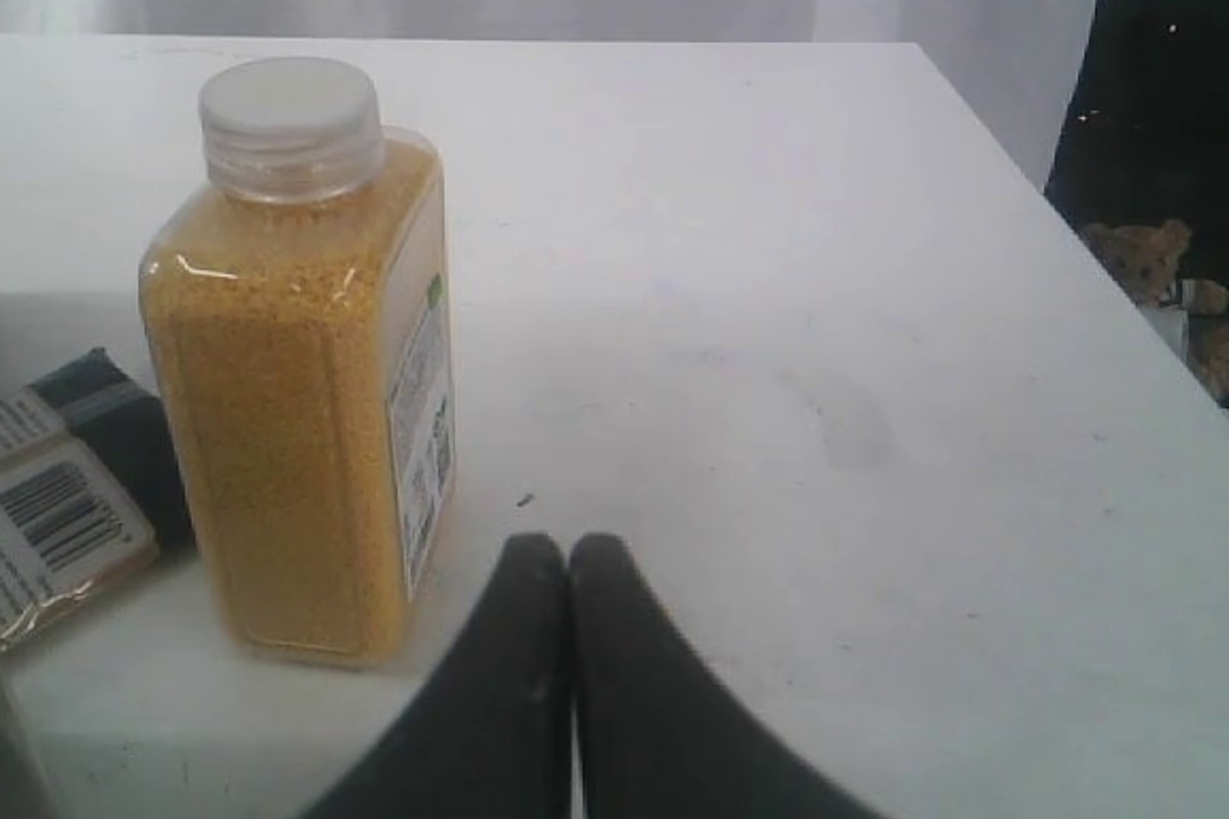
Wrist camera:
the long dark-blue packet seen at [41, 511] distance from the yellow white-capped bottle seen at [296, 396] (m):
0.13
